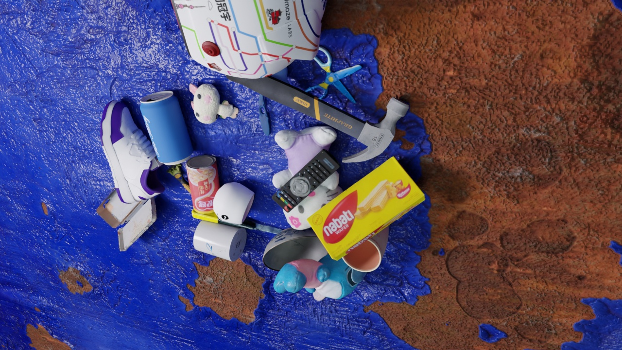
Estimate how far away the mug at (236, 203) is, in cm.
100.4
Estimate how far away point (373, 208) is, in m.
0.791
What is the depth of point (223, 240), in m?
1.044
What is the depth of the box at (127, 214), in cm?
117.2
